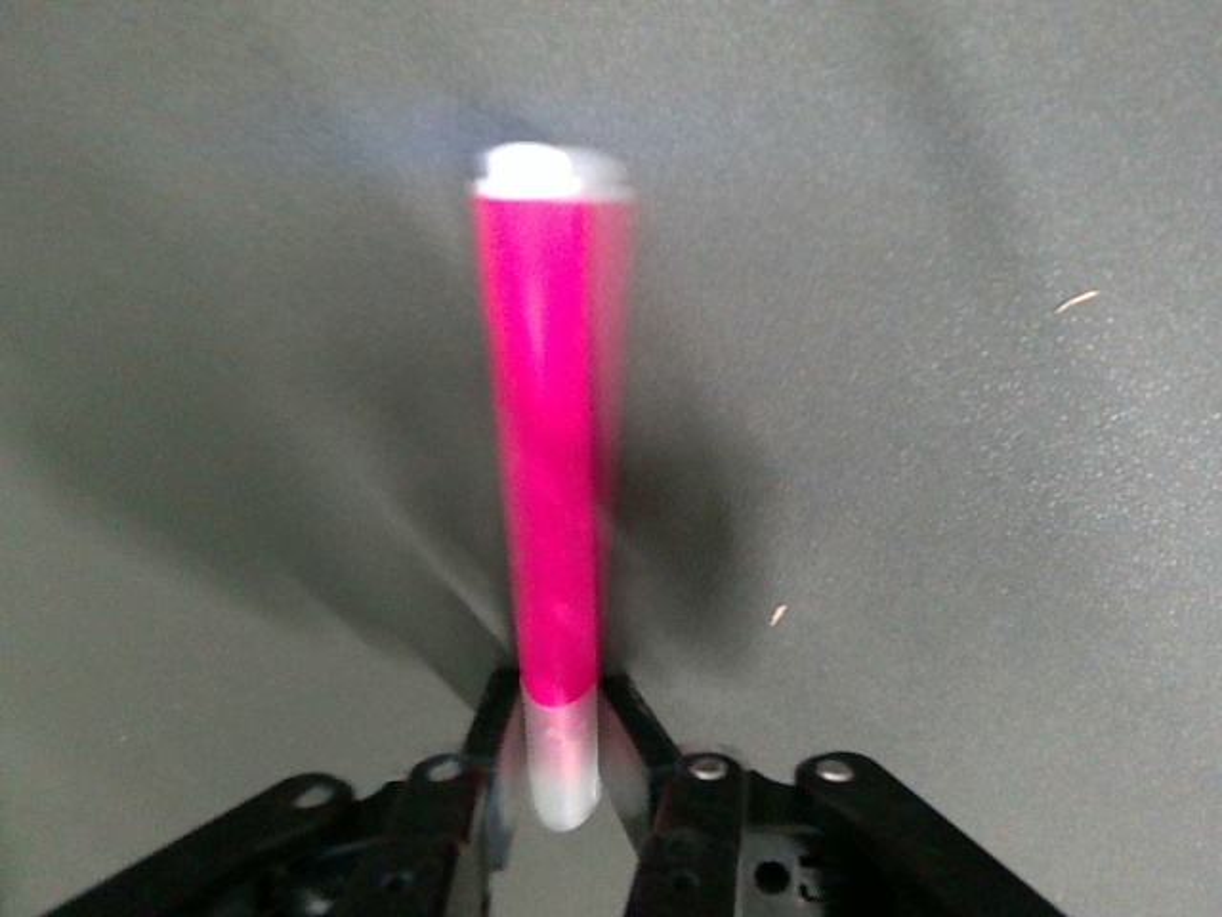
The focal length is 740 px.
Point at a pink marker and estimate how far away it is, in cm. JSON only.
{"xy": [552, 480], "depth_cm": 12.2}
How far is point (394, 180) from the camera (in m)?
0.11
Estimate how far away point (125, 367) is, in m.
0.14
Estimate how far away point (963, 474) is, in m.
0.12
